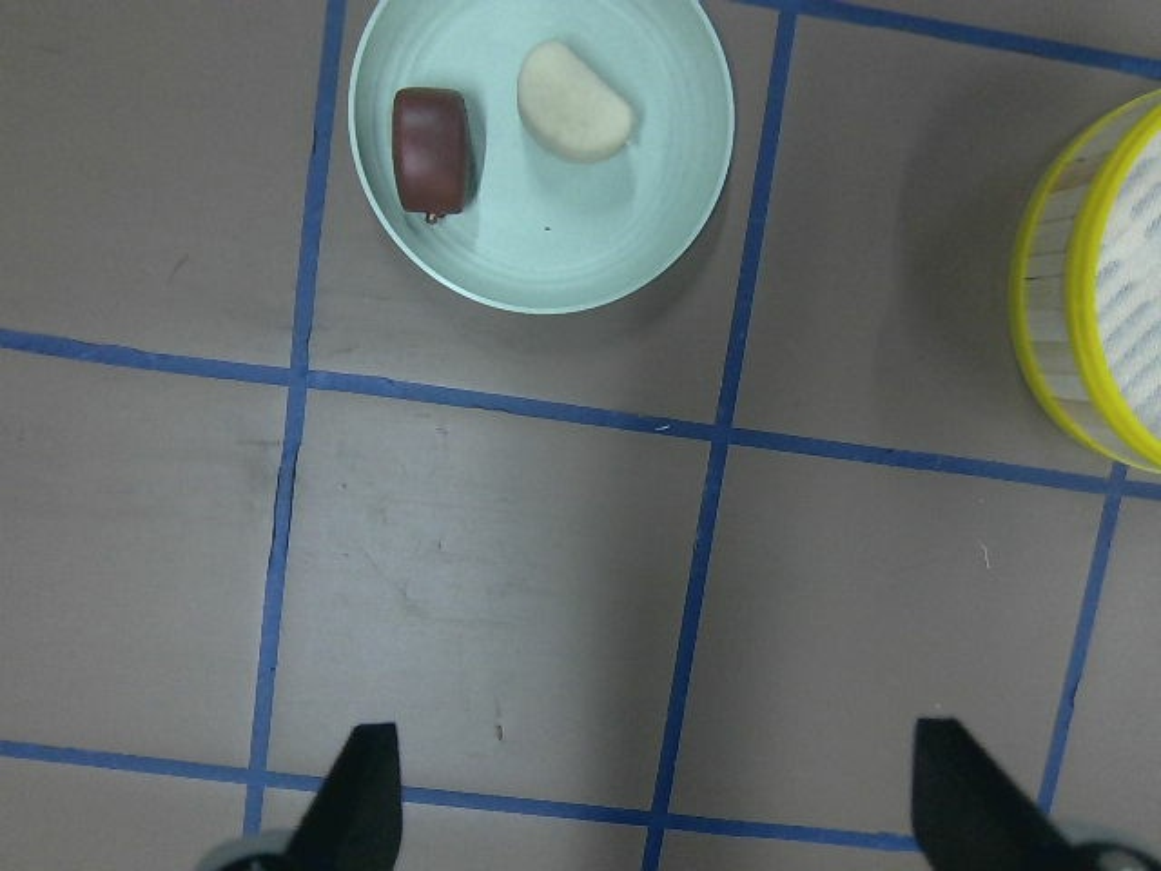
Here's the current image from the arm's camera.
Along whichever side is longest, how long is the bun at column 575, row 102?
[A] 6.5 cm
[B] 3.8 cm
[A]

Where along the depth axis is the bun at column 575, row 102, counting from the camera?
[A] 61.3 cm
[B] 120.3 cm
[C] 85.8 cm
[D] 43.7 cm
[D]

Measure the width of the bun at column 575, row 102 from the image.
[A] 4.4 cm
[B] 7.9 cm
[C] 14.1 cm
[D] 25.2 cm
[A]

